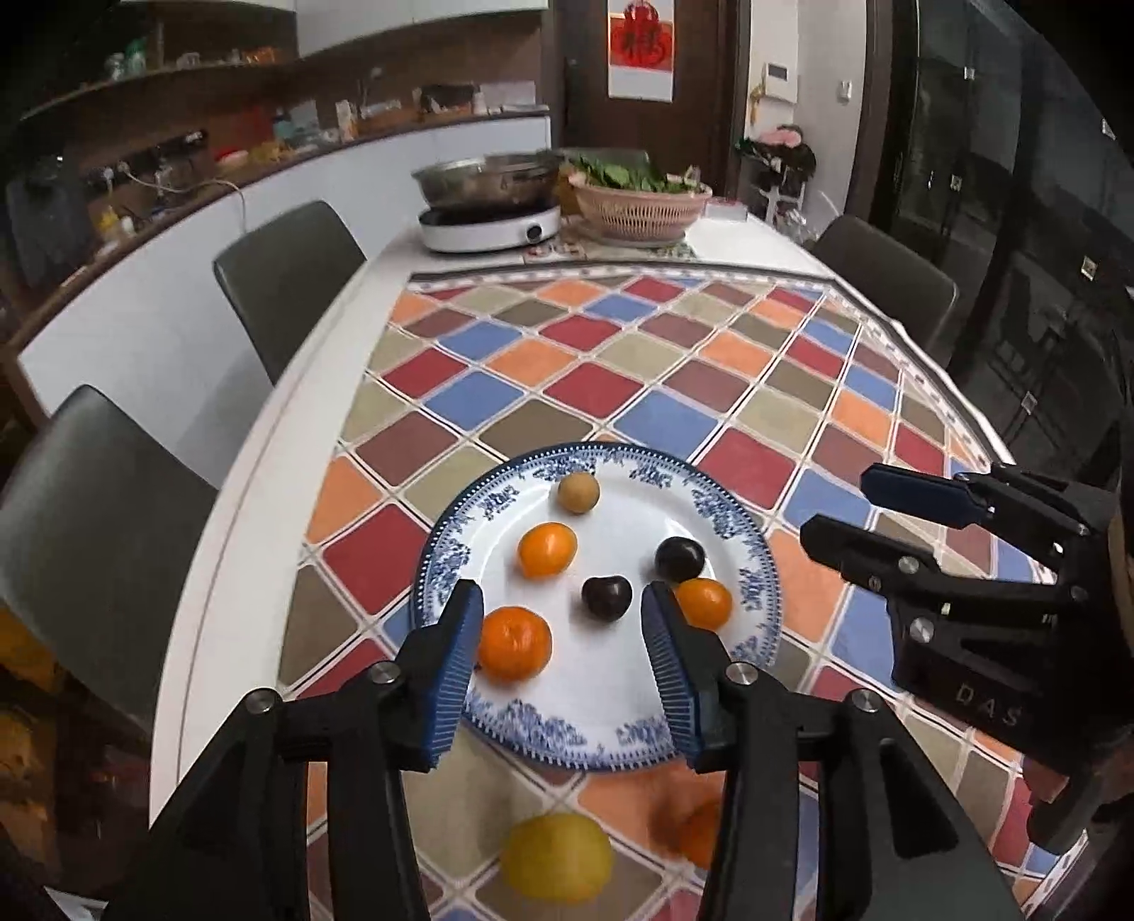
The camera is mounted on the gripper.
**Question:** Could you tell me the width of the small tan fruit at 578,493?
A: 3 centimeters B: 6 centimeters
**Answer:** A

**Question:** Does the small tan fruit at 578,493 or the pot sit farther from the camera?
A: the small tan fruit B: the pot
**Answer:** B

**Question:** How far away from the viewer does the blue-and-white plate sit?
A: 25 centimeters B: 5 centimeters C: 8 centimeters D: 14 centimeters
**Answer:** A

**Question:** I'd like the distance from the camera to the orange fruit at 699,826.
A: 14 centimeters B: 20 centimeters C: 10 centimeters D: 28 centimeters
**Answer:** A

